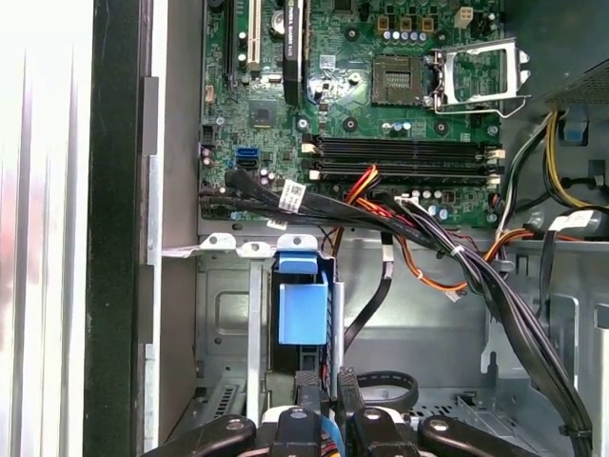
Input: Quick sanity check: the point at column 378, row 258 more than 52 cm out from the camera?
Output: No.
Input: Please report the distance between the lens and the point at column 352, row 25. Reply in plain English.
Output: The point at column 352, row 25 appears at a camera distance of 30.6 cm.
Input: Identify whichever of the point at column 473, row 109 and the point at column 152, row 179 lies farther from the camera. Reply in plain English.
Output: Of the point at column 473, row 109 and the point at column 152, row 179, the more remote from the camera is the point at column 473, row 109.
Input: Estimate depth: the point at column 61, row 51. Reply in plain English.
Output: The image puts the point at column 61, row 51 at a depth of 31.5 cm.
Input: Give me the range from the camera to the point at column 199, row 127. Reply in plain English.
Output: The point at column 199, row 127 has a depth from the camera of 29.8 cm.
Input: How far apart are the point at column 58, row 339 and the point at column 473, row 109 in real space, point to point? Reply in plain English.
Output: In the real scene, the point at column 58, row 339 and the point at column 473, row 109 are separated by 39.2 cm, point to point.
